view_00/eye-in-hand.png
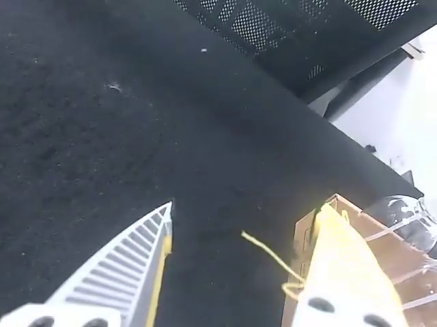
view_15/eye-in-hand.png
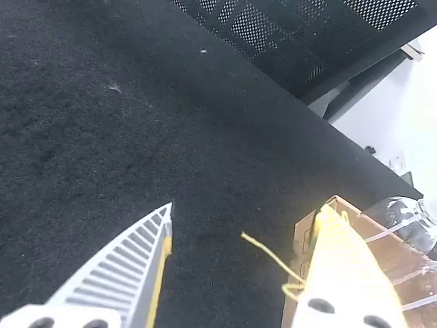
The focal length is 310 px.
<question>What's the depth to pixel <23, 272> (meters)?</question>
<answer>Looking through the camera, pixel <23, 272> is about 0.164 m away.</answer>
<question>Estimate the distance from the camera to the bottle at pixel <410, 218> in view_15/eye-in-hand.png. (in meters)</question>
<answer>The depth of the bottle at pixel <410, 218> in view_15/eye-in-hand.png is 0.199 m.</answer>
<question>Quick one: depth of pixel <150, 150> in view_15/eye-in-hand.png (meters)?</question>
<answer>The camera's distance to pixel <150, 150> in view_15/eye-in-hand.png comes out to 0.251 m.</answer>
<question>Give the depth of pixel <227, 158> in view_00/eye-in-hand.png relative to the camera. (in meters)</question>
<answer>Pixel <227, 158> in view_00/eye-in-hand.png has a depth from the camera of 0.287 m.</answer>
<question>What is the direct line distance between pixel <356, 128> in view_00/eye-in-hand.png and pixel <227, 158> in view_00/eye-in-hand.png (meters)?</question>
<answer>The vector from pixel <356, 128> in view_00/eye-in-hand.png to pixel <227, 158> in view_00/eye-in-hand.png has a length of 1.657 m.</answer>
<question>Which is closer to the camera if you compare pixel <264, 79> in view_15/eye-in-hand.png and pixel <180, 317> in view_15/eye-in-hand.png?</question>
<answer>Weighing pixel <264, 79> in view_15/eye-in-hand.png against pixel <180, 317> in view_15/eye-in-hand.png for camera distance, the nearer is pixel <180, 317> in view_15/eye-in-hand.png.</answer>
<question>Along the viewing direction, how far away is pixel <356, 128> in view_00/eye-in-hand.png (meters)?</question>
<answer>The camera's distance to pixel <356, 128> in view_00/eye-in-hand.png comes out to 1.729 m.</answer>
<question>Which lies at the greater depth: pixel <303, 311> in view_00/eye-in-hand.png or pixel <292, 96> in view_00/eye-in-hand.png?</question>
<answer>Out of pixel <303, 311> in view_00/eye-in-hand.png and pixel <292, 96> in view_00/eye-in-hand.png, the one further from the camera is pixel <292, 96> in view_00/eye-in-hand.png.</answer>
